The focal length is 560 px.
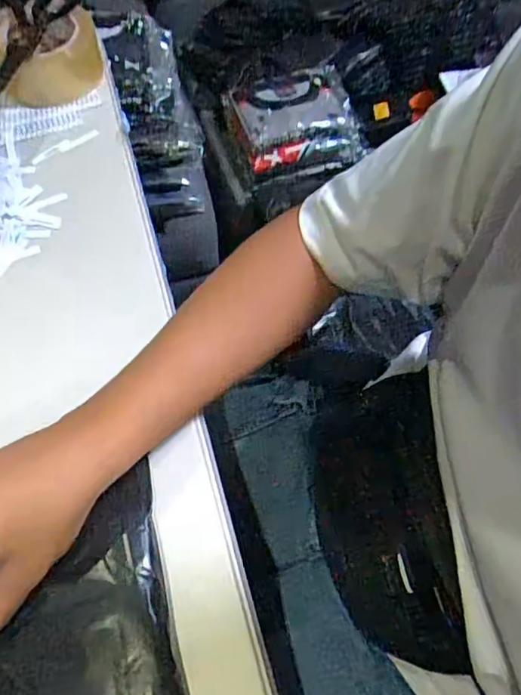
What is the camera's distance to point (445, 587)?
45.6 centimetres

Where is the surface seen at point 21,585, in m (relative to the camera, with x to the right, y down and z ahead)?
(-0.137, 0.137, 0.319)

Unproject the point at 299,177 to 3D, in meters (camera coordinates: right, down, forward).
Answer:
(0.078, -0.339, 1.112)

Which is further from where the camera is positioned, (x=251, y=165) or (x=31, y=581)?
(x=251, y=165)

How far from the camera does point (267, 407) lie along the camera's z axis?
0.59 meters

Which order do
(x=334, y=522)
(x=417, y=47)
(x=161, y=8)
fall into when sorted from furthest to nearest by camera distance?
(x=161, y=8), (x=417, y=47), (x=334, y=522)

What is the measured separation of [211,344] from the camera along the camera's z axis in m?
0.39

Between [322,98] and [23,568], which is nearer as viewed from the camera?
[23,568]

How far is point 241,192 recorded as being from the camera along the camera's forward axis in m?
1.09

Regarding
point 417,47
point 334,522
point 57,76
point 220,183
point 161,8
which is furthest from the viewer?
point 161,8

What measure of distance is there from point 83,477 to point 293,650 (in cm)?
28.8

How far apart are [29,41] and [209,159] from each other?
528 mm

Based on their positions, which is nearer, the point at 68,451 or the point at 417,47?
the point at 68,451

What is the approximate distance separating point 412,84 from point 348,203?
982mm

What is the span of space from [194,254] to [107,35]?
0.36 m

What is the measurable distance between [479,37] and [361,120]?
412 millimetres

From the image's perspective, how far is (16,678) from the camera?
0.33 meters

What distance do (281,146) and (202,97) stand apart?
0.22 metres

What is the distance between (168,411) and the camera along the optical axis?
371 mm

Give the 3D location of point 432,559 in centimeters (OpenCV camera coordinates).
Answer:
(14.5, 17.9, 47.0)

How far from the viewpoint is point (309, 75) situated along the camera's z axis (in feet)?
3.67

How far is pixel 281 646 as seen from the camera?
1.639 ft

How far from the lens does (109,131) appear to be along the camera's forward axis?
1.880 ft
